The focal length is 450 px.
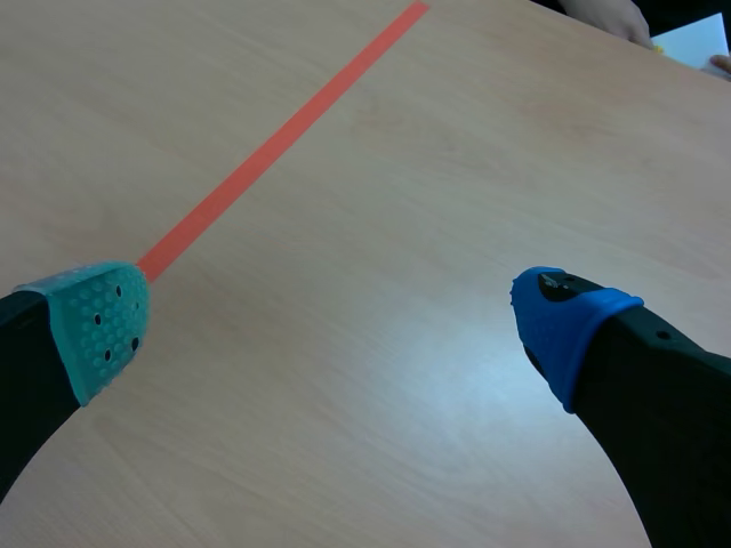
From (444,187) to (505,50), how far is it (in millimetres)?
222

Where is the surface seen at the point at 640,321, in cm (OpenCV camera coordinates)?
(4.8, 0.9, 7.9)

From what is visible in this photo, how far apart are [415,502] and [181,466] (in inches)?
5.54

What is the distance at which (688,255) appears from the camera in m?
0.383

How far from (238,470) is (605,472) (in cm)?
23.3

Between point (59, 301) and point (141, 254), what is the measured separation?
265mm

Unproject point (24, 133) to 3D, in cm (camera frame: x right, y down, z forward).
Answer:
(-29.0, -11.6, 36.7)

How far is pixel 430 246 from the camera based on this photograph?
1.173ft

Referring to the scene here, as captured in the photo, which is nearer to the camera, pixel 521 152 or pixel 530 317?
pixel 530 317

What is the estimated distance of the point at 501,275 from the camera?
13.84 inches

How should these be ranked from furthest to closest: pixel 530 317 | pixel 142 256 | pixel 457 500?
1. pixel 142 256
2. pixel 457 500
3. pixel 530 317

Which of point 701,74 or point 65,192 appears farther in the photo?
point 701,74

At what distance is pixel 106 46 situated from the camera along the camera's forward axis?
1.404ft

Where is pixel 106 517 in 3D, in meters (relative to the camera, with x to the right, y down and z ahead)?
(-0.148, 0.137, 0.245)

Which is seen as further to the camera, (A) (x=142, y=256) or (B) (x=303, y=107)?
(B) (x=303, y=107)

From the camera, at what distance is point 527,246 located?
1.209ft

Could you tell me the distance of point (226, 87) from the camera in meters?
0.418

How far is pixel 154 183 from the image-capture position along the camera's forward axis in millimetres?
357

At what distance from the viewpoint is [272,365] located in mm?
297

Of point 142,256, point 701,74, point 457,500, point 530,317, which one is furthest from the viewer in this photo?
point 701,74

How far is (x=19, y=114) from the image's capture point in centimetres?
37.6

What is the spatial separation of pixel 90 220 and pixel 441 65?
0.364 metres

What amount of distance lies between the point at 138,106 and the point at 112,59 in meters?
0.072
